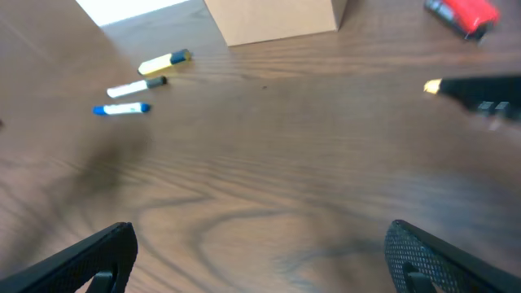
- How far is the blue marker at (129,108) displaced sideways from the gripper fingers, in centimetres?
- 21.6 centimetres left
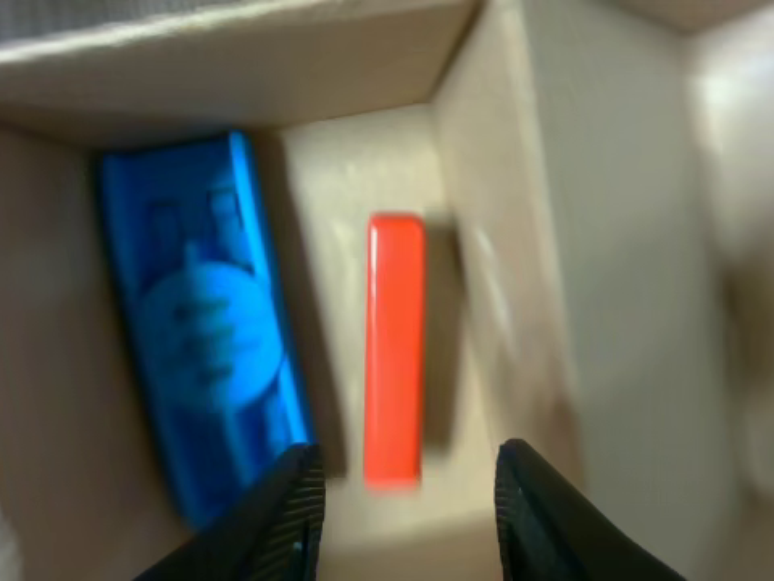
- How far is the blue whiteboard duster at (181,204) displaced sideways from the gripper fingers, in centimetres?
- 8.5 centimetres left
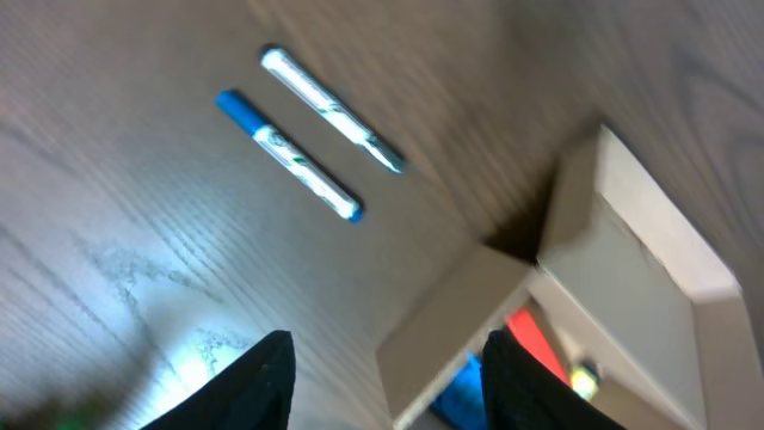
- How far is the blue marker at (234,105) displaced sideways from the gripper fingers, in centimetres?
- 11.1 centimetres left
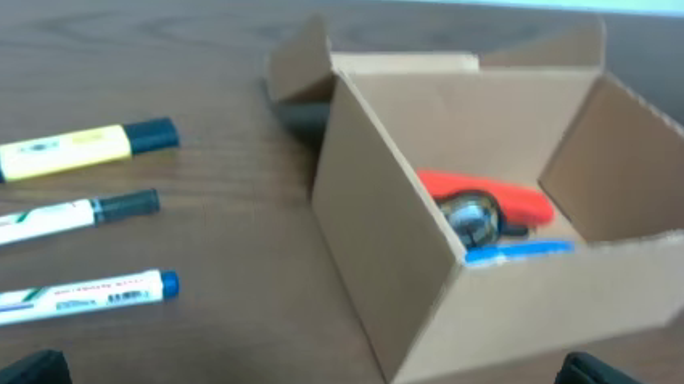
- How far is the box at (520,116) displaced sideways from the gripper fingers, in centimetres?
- 14.1 centimetres right
